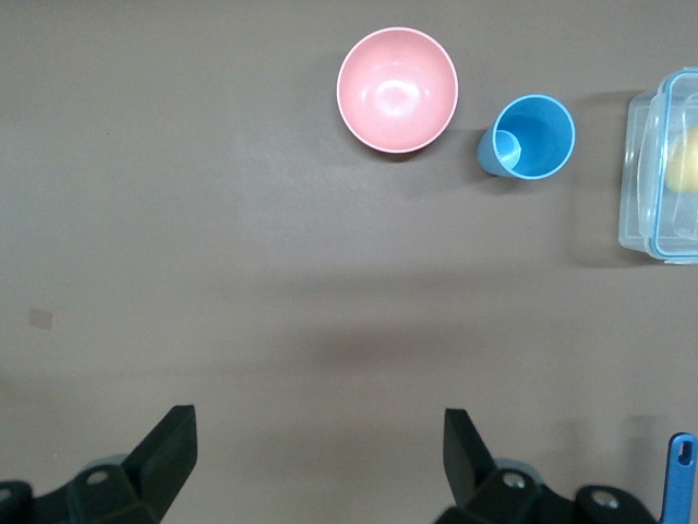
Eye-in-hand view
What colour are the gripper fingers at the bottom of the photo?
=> Black
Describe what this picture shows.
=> A pink bowl, a blue cup and a clear lidded container with something yellow inside sit on a grey surface, with black gripper parts and a blue handle along the bottom edge.
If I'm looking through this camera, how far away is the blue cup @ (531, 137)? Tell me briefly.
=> Approximately 48.8 centimetres.
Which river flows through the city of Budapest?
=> The Danube
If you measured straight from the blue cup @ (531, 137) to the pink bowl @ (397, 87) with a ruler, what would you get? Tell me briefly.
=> Just about 16.7 centimetres.
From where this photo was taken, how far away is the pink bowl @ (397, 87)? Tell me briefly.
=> I'd estimate 50.3 centimetres.
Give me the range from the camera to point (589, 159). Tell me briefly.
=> I'd estimate 52.4 centimetres.
